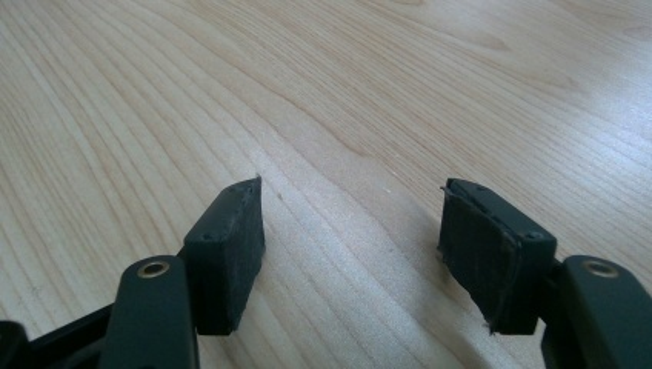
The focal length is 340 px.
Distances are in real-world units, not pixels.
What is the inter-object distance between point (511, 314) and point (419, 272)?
0.037m

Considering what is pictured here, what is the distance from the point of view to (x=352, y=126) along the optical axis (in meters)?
0.133

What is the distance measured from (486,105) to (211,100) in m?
0.115

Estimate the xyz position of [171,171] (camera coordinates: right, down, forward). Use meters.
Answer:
(-0.057, -0.005, 0.123)

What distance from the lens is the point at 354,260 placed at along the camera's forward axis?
4.14 inches

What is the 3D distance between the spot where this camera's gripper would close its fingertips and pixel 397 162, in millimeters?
26

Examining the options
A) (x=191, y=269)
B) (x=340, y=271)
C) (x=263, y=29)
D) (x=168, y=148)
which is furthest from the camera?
(x=263, y=29)

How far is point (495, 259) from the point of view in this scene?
69 millimetres

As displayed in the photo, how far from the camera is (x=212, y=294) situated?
6.5 centimetres

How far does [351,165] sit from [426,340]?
0.062 m

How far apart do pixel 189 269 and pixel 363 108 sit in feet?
0.319

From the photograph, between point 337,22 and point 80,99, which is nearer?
point 80,99

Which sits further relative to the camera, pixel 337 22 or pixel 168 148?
pixel 337 22

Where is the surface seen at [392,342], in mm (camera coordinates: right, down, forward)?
(19, 44, 93)

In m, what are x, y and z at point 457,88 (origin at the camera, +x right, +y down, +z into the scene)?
(0.057, -0.041, 0.144)

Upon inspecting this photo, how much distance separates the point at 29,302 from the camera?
0.099 meters

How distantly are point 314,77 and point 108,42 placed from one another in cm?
10.3

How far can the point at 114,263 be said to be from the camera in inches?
4.14

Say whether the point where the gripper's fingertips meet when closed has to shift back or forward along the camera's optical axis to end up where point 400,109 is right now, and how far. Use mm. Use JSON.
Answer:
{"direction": "forward", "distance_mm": 25}

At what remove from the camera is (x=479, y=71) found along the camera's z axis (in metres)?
0.149

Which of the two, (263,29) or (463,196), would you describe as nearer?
(463,196)

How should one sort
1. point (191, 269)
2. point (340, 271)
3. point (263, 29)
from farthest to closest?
point (263, 29) > point (340, 271) > point (191, 269)

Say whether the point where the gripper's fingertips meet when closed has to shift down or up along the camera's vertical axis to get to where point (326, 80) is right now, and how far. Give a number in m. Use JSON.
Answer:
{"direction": "up", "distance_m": 0.052}

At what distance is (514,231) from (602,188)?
8.2 cm

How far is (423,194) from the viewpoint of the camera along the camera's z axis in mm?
117

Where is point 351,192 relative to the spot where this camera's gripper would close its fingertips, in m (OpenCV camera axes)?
(0.000, -0.003, 0.005)

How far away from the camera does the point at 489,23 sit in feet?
0.547
